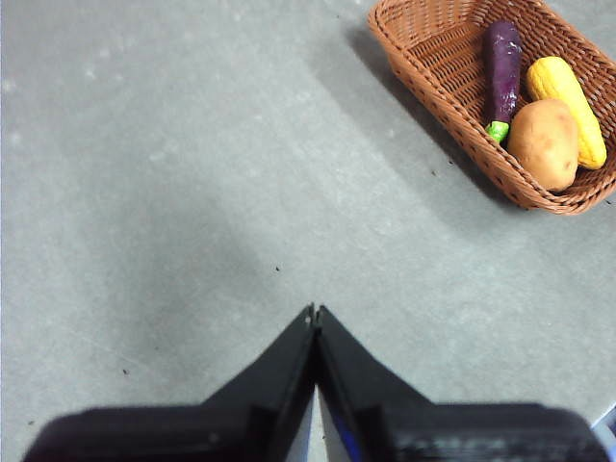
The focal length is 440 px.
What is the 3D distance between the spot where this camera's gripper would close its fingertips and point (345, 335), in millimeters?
26

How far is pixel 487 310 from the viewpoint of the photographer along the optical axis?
0.393 meters

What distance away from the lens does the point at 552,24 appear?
1.572 feet

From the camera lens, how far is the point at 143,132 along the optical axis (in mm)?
456

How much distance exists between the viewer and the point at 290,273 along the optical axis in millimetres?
395

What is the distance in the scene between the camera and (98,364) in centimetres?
35.1

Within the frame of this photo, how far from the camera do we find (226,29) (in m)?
0.531

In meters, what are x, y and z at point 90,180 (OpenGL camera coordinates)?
(-0.218, 0.050, -0.426)

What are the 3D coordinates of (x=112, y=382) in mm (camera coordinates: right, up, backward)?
(-160, -119, -346)

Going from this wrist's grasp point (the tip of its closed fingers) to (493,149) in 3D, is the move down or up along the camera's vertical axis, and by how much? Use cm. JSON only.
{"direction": "up", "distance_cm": 9.9}

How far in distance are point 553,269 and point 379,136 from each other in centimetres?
21.5

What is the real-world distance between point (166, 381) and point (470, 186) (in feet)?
1.103

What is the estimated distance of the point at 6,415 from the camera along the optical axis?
0.330 metres

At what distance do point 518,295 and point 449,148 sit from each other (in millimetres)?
167

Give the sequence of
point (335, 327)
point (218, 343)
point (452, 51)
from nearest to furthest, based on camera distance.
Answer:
1. point (335, 327)
2. point (218, 343)
3. point (452, 51)

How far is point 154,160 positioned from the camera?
17.36 inches

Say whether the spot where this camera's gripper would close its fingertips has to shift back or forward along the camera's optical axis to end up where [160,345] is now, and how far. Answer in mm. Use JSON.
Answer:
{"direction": "forward", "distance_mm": 228}

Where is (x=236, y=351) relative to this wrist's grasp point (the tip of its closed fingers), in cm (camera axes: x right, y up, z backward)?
(-6.5, -7.2, -23.0)

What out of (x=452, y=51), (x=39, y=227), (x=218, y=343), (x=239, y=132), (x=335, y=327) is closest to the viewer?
(x=335, y=327)

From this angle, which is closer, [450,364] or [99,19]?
[450,364]

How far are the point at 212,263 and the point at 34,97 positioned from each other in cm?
27.7

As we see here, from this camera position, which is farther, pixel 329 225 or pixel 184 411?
pixel 329 225

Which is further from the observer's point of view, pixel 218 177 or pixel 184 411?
pixel 218 177

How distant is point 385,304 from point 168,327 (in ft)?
0.613

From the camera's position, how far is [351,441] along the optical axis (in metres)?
0.075

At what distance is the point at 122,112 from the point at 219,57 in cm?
12.8

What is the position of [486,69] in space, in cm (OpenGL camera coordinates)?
(19.1, 18.1, -49.1)
